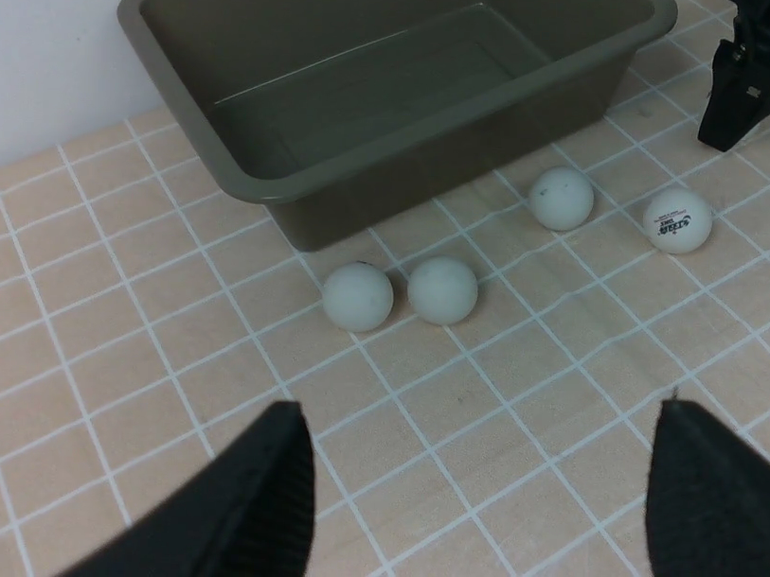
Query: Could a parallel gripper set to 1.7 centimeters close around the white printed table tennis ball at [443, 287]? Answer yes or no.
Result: No.
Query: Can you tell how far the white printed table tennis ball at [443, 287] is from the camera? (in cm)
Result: About 46.8 centimeters.
